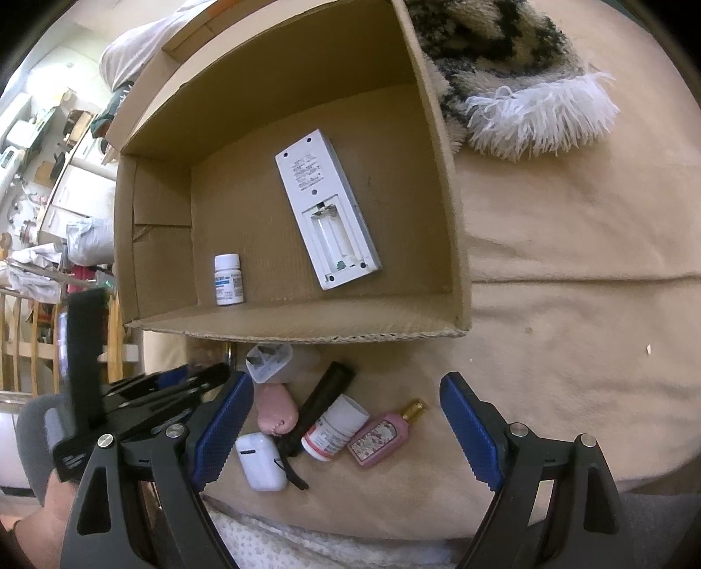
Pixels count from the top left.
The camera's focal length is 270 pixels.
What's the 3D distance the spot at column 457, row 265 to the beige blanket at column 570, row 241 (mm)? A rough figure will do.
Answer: 134
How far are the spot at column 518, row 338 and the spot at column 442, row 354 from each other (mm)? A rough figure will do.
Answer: 53
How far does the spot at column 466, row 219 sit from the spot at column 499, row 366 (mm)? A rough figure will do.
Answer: 103
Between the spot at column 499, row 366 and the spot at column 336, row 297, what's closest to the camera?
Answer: spot at column 499, row 366
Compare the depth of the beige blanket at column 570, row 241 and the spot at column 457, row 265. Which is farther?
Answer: beige blanket at column 570, row 241
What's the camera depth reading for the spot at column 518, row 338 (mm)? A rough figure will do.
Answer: 149
